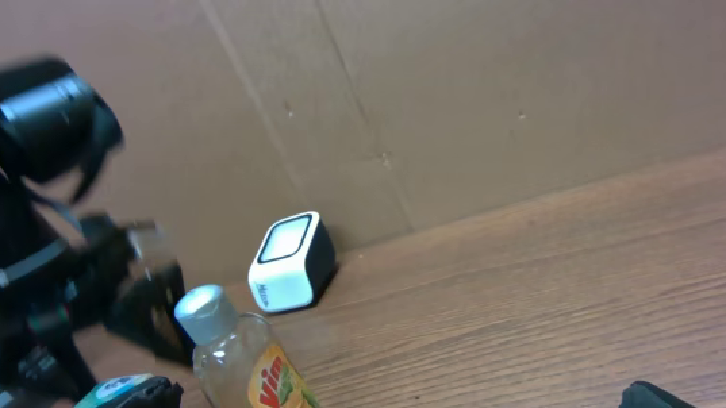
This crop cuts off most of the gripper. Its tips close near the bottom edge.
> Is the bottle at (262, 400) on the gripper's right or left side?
Left.
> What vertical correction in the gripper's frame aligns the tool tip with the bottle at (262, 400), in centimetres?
13.9 centimetres down.
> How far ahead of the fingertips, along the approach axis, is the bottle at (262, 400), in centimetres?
~14.1 centimetres.
